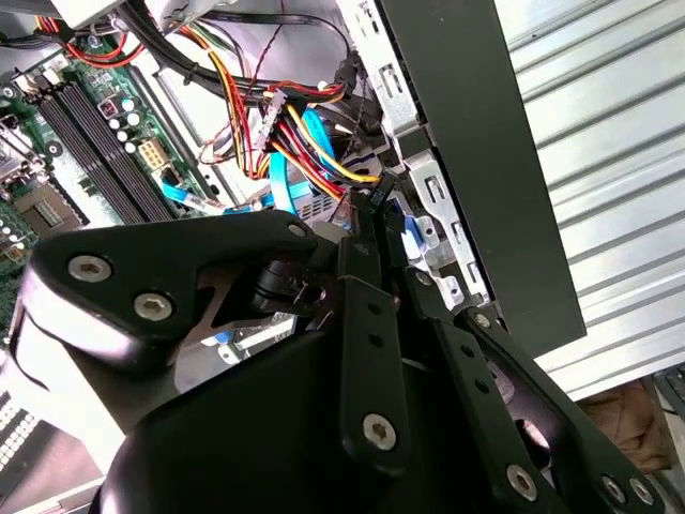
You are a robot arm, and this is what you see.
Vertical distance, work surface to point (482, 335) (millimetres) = 248
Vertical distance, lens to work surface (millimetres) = 341
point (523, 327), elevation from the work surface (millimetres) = 174
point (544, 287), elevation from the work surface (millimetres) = 174
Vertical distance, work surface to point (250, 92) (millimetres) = 55
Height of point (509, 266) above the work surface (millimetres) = 173
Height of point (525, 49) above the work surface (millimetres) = 0
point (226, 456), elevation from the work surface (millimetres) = 300
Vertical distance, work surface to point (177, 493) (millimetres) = 306
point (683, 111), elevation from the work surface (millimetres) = 0
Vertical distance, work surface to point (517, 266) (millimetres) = 173
